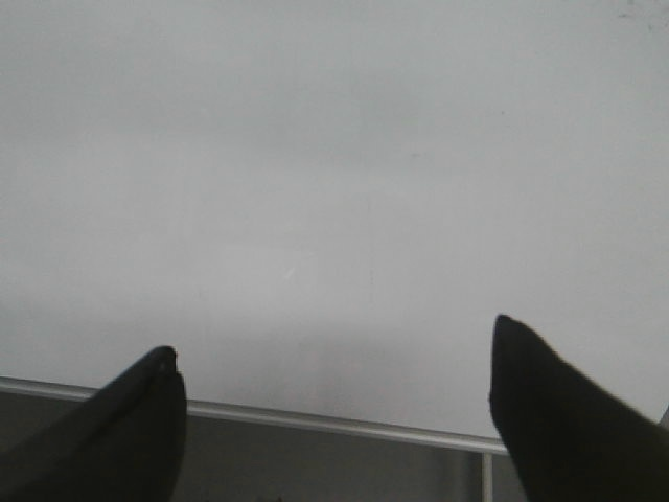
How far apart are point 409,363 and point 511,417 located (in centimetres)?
30.5

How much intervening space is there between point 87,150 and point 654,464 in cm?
34.4

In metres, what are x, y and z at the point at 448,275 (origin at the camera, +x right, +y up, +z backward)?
(0.082, -0.025, -0.358)

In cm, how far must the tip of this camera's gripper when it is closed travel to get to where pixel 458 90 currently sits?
22.1

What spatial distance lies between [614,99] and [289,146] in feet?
0.610

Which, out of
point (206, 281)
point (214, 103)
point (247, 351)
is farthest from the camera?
point (247, 351)

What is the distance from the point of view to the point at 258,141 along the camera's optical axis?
1.047 ft

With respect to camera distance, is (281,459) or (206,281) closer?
(206,281)

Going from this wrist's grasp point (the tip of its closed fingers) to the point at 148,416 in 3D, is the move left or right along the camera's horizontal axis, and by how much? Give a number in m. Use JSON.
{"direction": "left", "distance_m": 0.036}

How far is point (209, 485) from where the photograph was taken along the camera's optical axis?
1042mm

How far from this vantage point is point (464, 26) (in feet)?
0.897

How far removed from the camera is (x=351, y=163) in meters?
0.321

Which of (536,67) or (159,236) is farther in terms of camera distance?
(159,236)

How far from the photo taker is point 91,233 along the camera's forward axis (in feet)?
1.207

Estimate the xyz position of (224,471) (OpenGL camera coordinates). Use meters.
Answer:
(-0.218, -0.472, -1.056)

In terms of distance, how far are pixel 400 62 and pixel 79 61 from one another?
0.611 ft

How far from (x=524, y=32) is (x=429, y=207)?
11.3cm

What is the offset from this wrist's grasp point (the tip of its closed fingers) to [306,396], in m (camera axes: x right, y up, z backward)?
(-0.024, -0.100, -0.317)

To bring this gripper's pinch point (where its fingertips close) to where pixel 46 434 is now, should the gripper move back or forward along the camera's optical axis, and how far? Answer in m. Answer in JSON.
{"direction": "back", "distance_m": 0.038}

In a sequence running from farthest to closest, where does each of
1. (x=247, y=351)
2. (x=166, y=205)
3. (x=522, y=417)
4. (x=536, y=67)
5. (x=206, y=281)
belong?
(x=247, y=351), (x=206, y=281), (x=166, y=205), (x=536, y=67), (x=522, y=417)

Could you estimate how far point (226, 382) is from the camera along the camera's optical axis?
17.06 inches

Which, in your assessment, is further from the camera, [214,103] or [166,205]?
[166,205]

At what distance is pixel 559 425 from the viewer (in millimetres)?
86

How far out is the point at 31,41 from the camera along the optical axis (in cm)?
30.0

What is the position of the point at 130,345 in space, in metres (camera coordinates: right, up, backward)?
(-0.164, -0.087, -0.421)

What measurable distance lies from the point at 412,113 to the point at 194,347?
252mm

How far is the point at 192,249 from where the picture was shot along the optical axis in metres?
0.366
